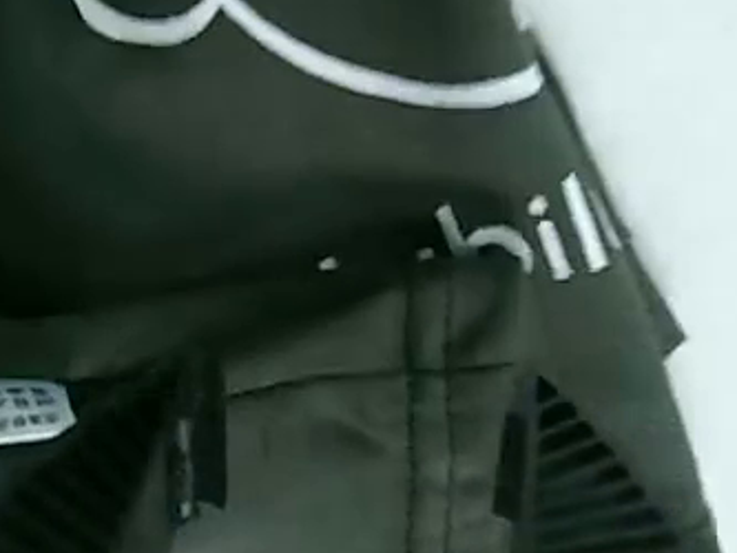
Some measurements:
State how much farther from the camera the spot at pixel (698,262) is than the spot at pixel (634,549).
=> Around 0.102 metres
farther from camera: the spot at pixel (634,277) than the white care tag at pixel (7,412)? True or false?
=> True
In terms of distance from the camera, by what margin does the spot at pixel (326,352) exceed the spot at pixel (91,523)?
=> Around 0.066 metres
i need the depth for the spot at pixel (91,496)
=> Around 0.104 metres
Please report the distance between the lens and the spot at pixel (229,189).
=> Around 0.163 metres
